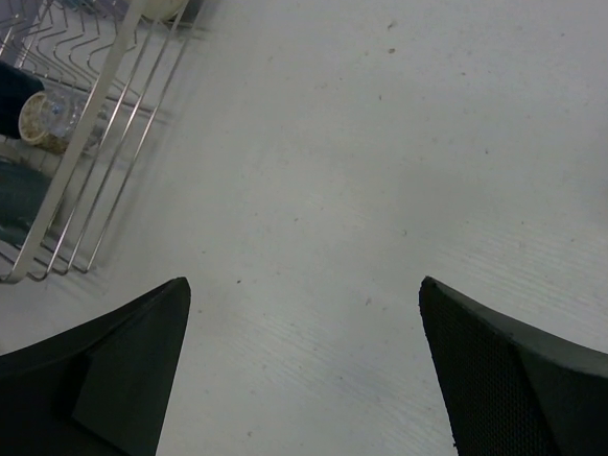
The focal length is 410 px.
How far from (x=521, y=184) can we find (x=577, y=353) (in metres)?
0.274

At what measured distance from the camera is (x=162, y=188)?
45.7 cm

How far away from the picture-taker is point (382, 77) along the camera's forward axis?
380 mm

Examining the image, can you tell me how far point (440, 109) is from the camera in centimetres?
35.4

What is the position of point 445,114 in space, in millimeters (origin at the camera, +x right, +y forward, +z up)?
(122, 351, 98)

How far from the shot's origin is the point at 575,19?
0.326 meters

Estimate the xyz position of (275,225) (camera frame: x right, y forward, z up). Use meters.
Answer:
(-0.027, 0.394, 0.002)

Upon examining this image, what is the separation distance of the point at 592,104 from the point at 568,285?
0.140 m

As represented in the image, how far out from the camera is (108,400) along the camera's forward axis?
3.46 inches

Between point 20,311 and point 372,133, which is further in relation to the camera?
point 20,311

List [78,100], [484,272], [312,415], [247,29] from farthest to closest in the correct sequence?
[247,29], [78,100], [312,415], [484,272]

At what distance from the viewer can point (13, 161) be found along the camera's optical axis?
1.608 feet

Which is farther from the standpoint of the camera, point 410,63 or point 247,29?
point 247,29

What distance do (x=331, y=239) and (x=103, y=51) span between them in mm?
413

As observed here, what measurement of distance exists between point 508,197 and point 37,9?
2.323 ft

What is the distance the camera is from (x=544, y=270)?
11.90 inches

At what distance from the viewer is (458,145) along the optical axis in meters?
0.343

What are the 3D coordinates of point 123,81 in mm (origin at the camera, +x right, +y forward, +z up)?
(-226, 512, 184)

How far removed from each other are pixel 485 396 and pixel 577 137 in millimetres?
294

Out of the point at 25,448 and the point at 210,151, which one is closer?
the point at 25,448

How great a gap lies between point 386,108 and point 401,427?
0.271 meters

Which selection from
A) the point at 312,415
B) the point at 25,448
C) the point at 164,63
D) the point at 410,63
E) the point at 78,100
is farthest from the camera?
the point at 164,63

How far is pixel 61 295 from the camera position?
0.486m
